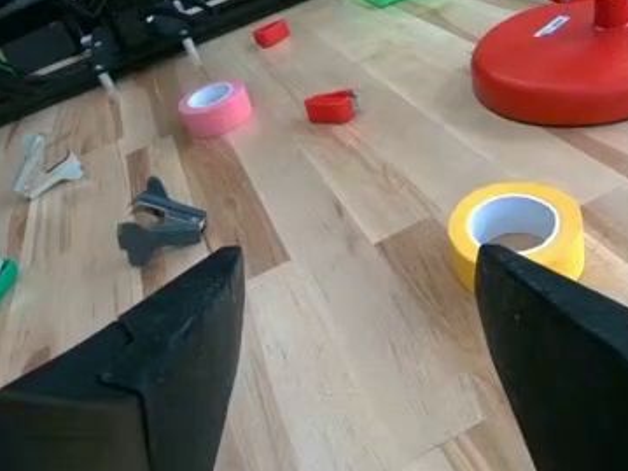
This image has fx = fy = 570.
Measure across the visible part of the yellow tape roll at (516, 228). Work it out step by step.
Physical size ~ 6.0 cm
Opposite edges: (447, 240), (583, 226)
Size in the image = sqrt((583 - 447)**2 + (240 - 226)**2) = 137 px
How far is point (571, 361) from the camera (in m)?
0.07
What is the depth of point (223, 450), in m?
0.24
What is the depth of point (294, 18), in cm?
68.3
